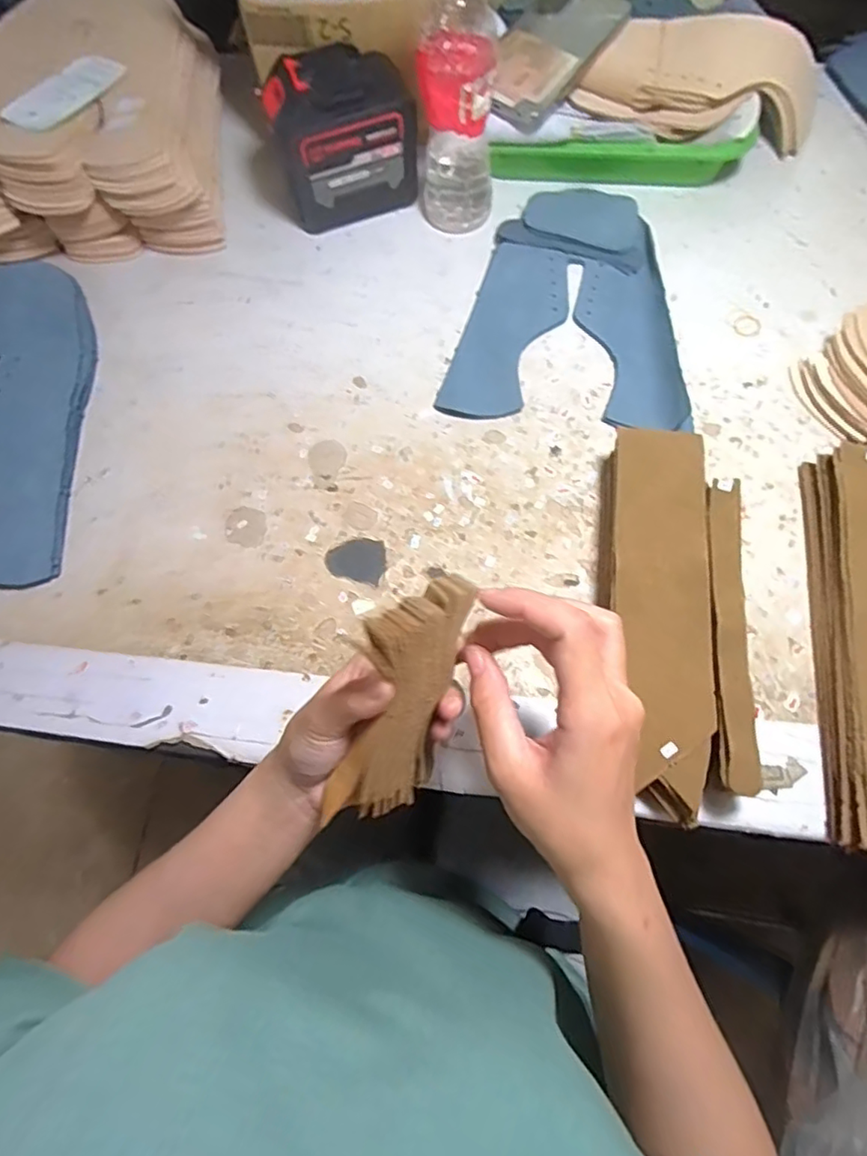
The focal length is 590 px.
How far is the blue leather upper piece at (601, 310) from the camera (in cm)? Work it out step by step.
Opposite edges: (433, 407), (691, 407)
True span ~ 21.1 cm
Span in the image = 691 - 433 = 258 px
Depth = focal length * true span / span in the image = 590 * 21.1 / 258 = 48.3 cm
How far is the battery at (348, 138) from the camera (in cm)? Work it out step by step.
Opposite edges: (321, 47), (372, 218)
True span ~ 15.4 cm
Span in the image = sqrt((372 - 321)**2 + (218 - 47)**2) = 178 px
Depth = focal length * true span / span in the image = 590 * 15.4 / 178 = 51.0 cm
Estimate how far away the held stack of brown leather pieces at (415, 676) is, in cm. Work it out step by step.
Opposite edges: (434, 575), (367, 816)
True span ~ 11.9 cm
Span in the image = sqrt((434 - 367)**2 + (816 - 575)**2) = 250 px
Depth = focal length * true span / span in the image = 590 * 11.9 / 250 = 28.1 cm
